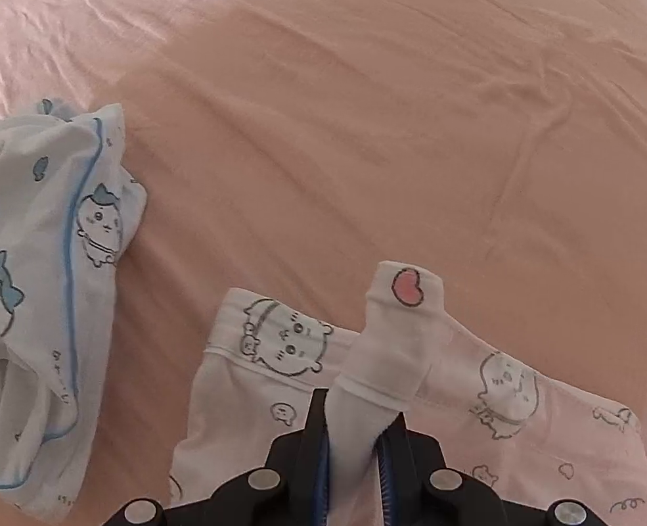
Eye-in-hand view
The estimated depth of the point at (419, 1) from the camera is 28.7 cm.
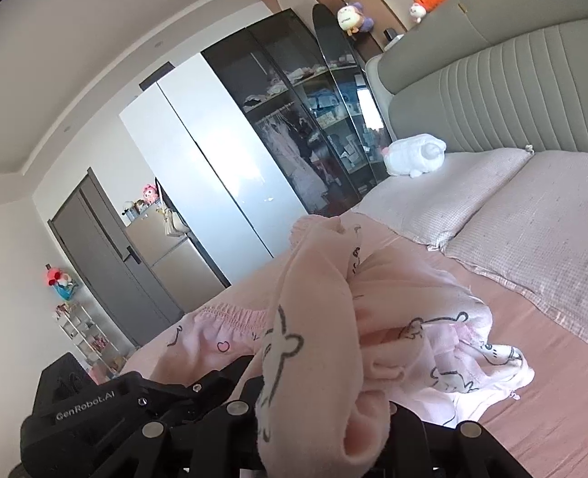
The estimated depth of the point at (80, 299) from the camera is 222.7 cm.
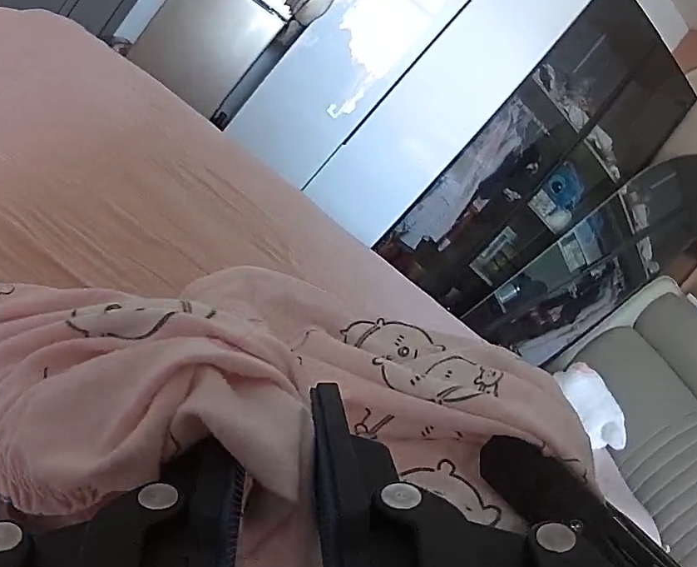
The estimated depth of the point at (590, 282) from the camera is 231.0 cm.
